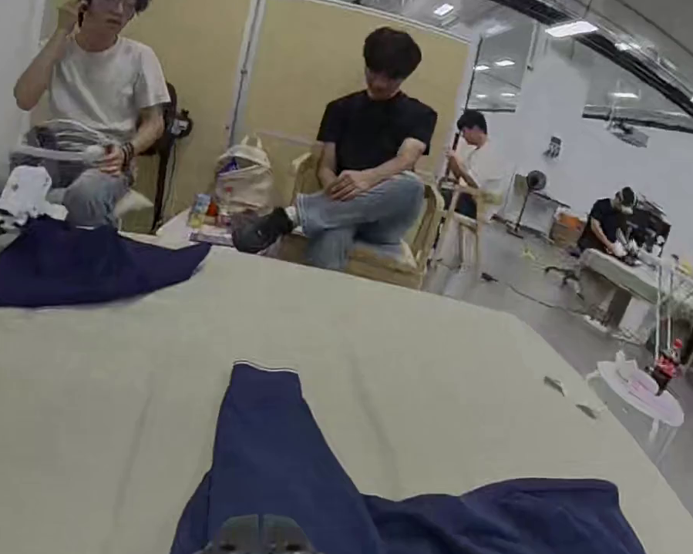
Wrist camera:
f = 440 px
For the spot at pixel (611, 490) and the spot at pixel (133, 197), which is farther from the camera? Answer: The spot at pixel (133, 197).
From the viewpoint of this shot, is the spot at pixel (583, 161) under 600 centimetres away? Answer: No.
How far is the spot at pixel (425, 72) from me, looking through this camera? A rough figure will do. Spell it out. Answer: One hundred eighty-seven centimetres.
